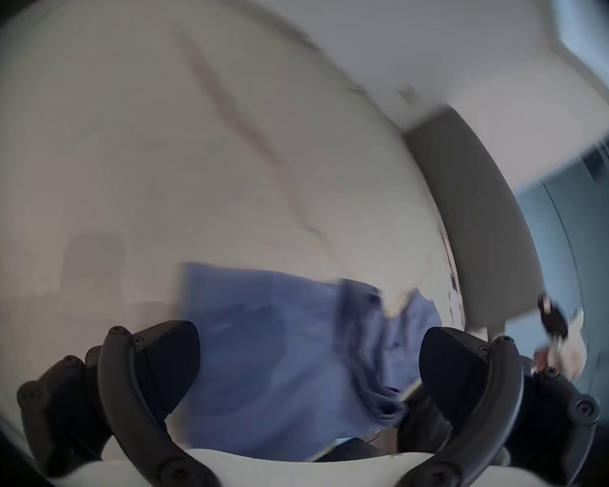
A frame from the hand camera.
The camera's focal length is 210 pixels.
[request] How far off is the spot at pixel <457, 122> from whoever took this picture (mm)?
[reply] That's 1072 mm.
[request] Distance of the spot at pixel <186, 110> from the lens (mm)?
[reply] About 173 mm from the camera.
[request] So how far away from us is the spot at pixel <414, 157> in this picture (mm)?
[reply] Roughly 1322 mm from the viewpoint.
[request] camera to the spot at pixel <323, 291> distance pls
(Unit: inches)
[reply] Its depth is about 8.8 in.
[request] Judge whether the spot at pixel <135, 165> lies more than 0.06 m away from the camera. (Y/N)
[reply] Y
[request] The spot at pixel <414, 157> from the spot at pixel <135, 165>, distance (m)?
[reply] Looks like 1.626 m.
